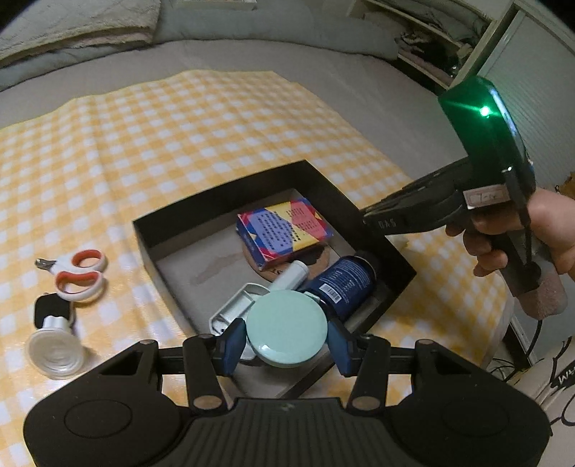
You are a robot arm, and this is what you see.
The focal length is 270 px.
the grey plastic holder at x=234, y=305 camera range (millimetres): 228
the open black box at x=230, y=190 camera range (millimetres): 249
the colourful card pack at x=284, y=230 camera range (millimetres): 276
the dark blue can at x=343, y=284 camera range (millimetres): 231
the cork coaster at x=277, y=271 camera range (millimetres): 271
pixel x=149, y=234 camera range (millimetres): 209
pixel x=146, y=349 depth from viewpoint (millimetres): 86
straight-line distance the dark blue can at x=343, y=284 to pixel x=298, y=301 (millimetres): 90
